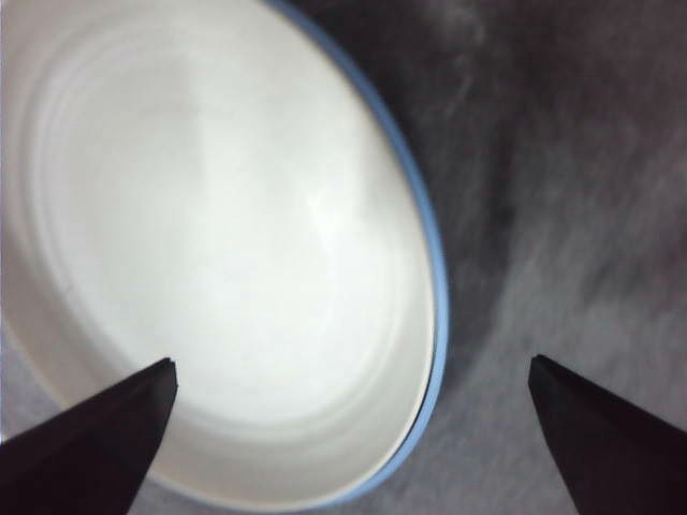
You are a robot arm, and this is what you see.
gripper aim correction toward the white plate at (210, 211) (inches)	left by 2, then up by 1
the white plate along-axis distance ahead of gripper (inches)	3
